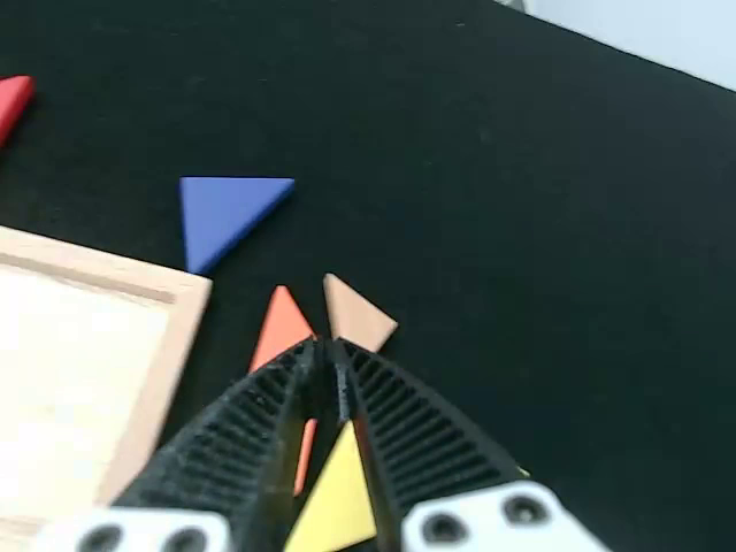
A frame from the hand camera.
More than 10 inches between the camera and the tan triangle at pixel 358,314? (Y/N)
N
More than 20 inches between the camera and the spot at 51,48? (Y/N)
N
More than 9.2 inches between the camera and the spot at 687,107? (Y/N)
Y
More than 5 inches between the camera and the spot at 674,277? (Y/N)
Y
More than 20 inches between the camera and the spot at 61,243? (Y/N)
N
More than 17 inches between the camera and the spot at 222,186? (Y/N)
N
